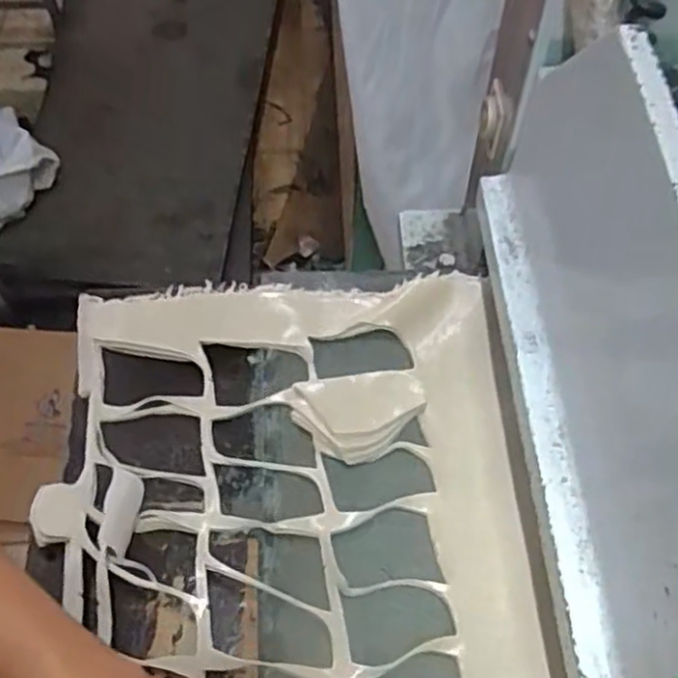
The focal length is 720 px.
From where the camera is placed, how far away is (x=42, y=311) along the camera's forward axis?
6.745ft

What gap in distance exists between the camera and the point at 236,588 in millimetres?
547

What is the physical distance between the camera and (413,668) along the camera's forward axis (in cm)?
49.5

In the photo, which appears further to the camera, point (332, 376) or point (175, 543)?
point (332, 376)

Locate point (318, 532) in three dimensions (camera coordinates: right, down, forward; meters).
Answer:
(-0.015, 0.157, 0.543)

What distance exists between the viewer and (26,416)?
1852 millimetres

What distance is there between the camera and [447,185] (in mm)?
1248

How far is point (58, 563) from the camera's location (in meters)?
0.521

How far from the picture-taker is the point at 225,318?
69.9cm

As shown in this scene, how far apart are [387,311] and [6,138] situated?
1.975 meters

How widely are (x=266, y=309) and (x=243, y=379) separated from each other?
71 millimetres

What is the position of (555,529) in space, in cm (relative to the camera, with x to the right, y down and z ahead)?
(14.8, 13.3, 46.5)

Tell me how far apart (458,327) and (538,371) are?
148mm

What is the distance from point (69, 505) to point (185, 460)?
0.111 m

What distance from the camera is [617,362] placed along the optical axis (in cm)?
65.3

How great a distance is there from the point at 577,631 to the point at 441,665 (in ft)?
0.396

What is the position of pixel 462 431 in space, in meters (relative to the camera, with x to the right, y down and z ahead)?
(0.110, 0.089, 0.629)

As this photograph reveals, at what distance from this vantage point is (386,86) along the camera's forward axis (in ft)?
3.987

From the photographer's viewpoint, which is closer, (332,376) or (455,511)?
(455,511)

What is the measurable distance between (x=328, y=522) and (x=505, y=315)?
0.218 meters
